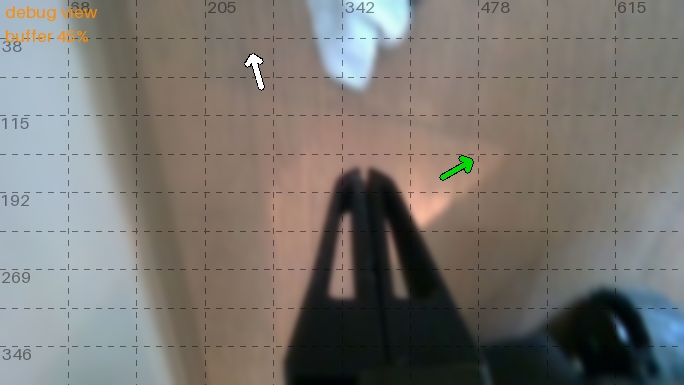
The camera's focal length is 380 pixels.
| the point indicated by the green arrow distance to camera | 45.3 centimetres. |
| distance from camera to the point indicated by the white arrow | 40.6 centimetres. |
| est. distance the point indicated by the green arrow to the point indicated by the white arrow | 27.3 centimetres. |
